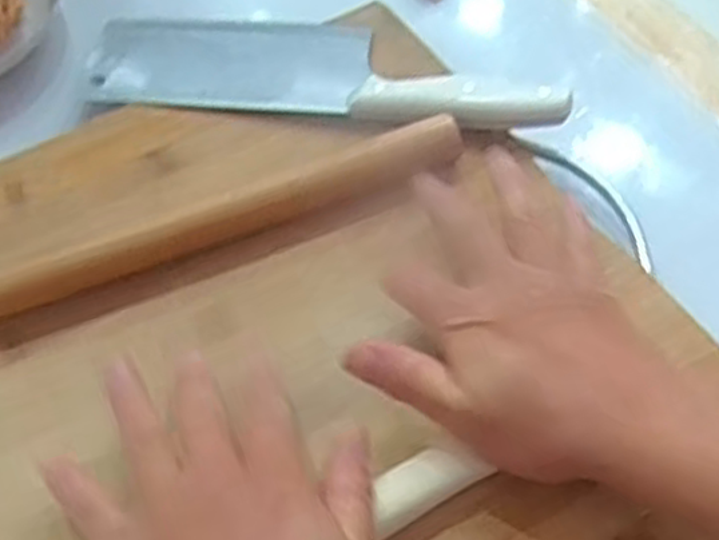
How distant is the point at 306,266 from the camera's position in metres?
0.460

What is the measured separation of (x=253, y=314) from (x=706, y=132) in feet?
0.988

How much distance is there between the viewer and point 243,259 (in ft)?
1.529

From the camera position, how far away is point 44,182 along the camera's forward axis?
49.5 centimetres

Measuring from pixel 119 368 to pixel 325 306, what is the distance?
106 millimetres

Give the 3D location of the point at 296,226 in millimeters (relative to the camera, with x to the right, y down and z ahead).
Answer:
(-34, -23, 473)

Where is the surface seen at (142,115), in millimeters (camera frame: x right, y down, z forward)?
(-130, -92, 525)

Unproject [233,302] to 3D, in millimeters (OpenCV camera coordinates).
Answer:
(-64, 17, 447)

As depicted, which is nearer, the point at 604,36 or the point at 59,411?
the point at 59,411

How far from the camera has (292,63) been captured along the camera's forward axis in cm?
53.8

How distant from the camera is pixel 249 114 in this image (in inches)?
20.29

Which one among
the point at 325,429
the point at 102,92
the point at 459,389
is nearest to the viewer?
the point at 459,389

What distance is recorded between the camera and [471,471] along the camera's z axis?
14.71 inches

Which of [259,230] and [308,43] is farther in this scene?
[308,43]

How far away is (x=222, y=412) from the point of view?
384mm

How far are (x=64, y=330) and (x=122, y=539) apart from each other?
135mm

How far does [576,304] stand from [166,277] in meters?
0.212

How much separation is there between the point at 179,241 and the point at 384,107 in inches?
5.47

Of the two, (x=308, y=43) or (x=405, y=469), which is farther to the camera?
(x=308, y=43)

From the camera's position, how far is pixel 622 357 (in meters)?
0.349

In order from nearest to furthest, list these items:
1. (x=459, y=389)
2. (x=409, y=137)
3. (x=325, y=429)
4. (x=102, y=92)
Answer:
(x=459, y=389) < (x=325, y=429) < (x=409, y=137) < (x=102, y=92)

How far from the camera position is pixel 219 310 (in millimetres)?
443
